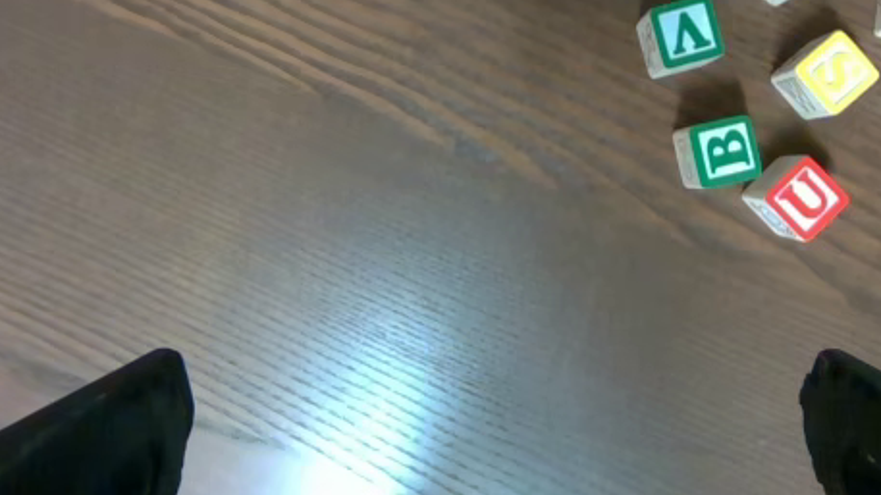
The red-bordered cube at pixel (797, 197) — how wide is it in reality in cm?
Close to 3.7 cm.

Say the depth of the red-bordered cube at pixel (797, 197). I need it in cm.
About 29.5 cm from the camera.

